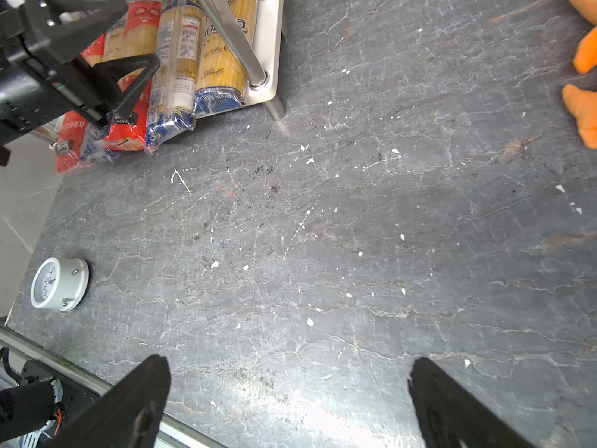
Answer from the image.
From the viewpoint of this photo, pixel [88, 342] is 16.0 in away.
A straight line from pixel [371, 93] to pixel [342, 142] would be 3.1 in long.
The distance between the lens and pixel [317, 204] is 13.3 in.
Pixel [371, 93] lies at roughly 14.1 in from the camera.
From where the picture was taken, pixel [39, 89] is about 8.8 in away.
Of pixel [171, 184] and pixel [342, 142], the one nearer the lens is pixel [342, 142].
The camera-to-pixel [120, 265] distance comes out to 16.9 in.
